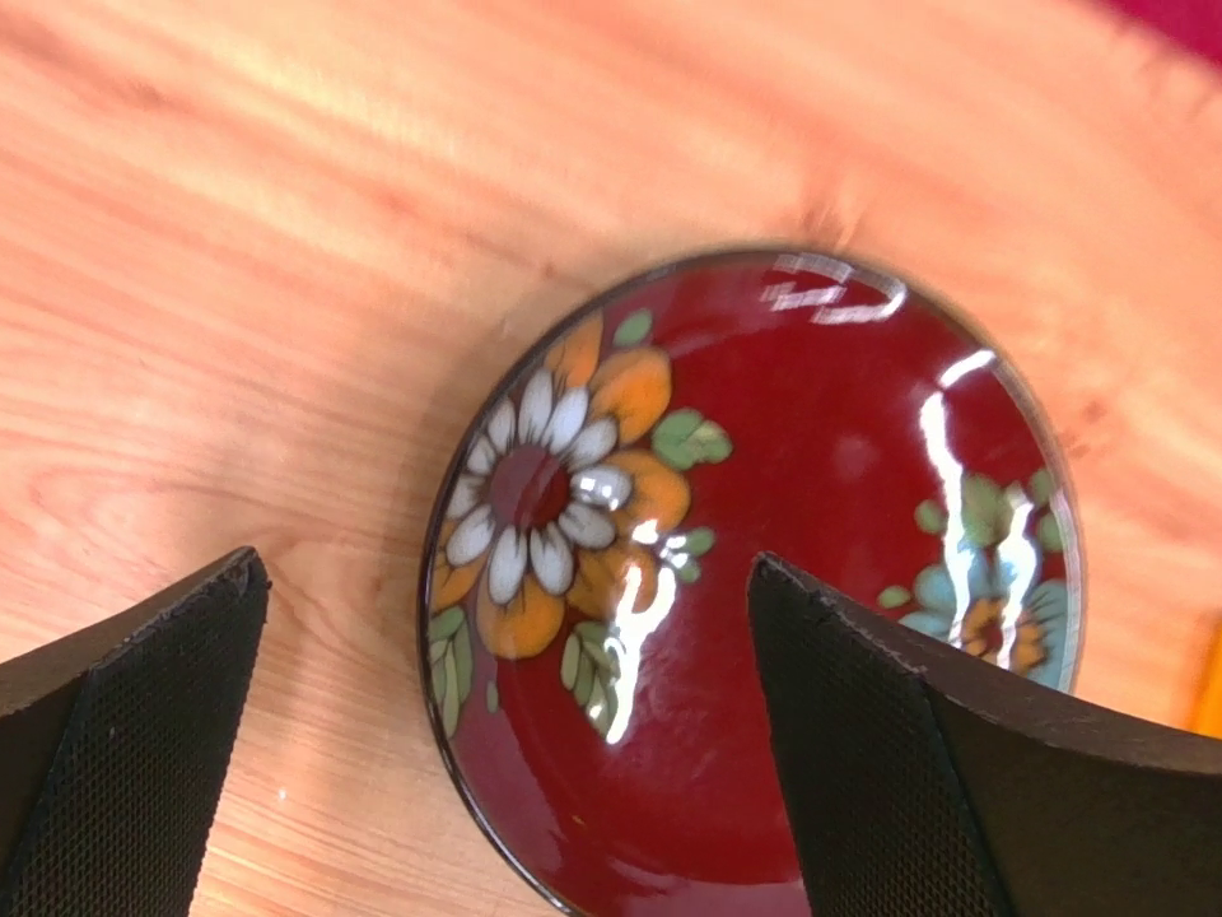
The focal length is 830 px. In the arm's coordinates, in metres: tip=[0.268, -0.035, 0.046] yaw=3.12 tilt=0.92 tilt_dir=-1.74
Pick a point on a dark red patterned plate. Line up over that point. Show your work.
Dark red patterned plate: at (685, 680)
Spot straight below the gripper: (481, 560)
Gap right in the image ≈ 0.051 m
Gap up in the image ≈ -0.030 m
Image right, in the arm's axes = (cos(yaw), sin(yaw)) = (cos(3.12), sin(3.12)) = (-1.000, 0.022)
Image up, in the arm's axes = (-sin(yaw), cos(yaw)) = (-0.022, -1.000)
Move = gap right * image right + gap up * image up = 0.051 * (-1.000, 0.022) + (-0.030) * (-0.022, -1.000) = (-0.050, 0.031) m
New position = tip + move = (0.268, -0.035) + (-0.050, 0.031) = (0.218, -0.004) m
Distance to move = sqrt((-0.050)^2 + 0.031^2) = 0.059 m
Lined up already (within 0.02 m)? 0.059 >= 0.02, so no
